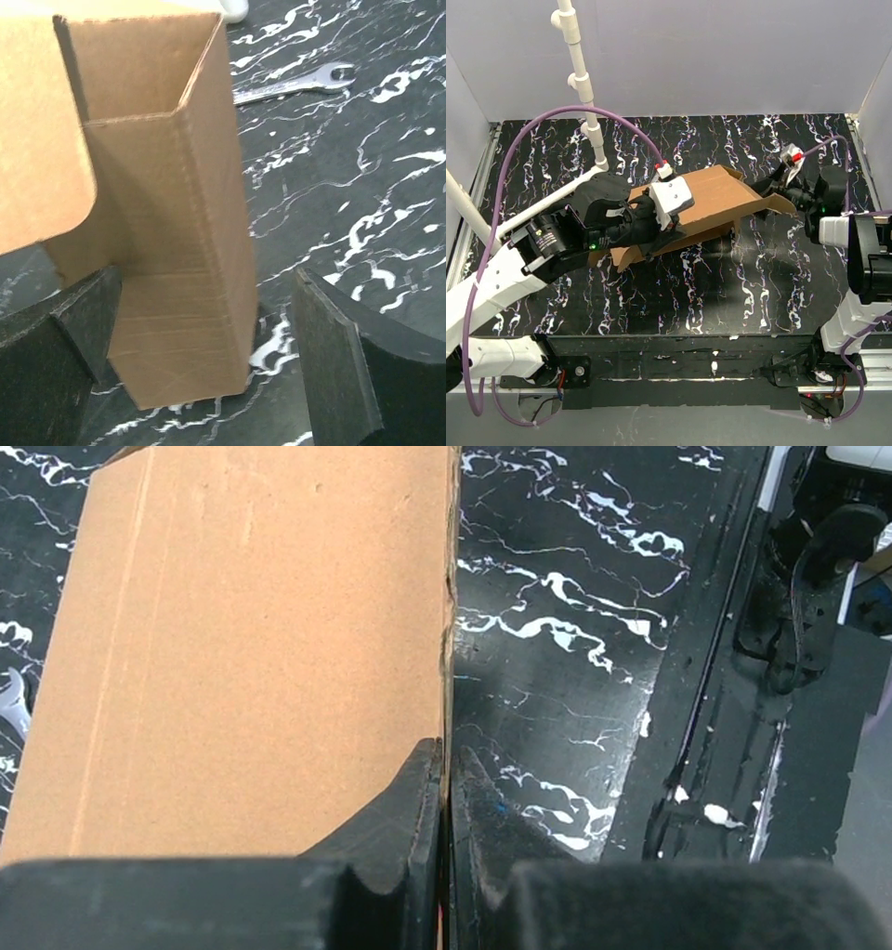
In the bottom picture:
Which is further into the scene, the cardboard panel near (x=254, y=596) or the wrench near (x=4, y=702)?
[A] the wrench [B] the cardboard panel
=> A
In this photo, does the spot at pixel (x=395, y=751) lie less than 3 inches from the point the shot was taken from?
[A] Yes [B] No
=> B
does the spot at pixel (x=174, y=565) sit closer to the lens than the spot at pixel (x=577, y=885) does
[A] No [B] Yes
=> A
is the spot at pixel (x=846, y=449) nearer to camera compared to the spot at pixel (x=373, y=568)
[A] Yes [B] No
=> B
